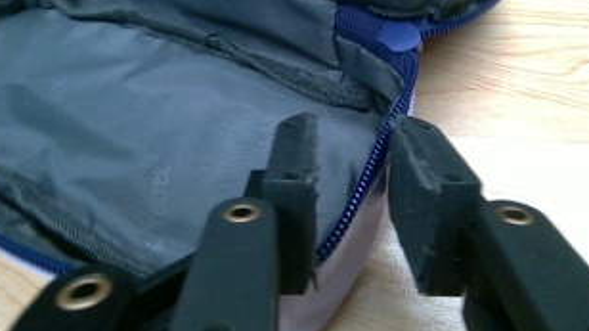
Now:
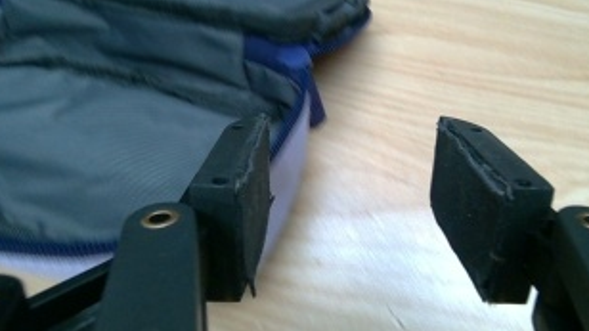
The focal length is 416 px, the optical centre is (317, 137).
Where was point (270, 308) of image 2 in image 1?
hidden
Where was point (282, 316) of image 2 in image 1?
hidden
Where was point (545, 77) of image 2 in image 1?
out of view
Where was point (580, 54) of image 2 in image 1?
out of view
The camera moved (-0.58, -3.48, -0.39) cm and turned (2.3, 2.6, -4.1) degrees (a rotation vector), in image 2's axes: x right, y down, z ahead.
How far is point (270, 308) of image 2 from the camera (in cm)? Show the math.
Match in image 1: hidden, so can't triangulate
Estimated depth ≈ 14.5 cm
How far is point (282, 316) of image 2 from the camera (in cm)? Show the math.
Match in image 1: hidden, so can't triangulate
Estimated depth ≈ 14.4 cm
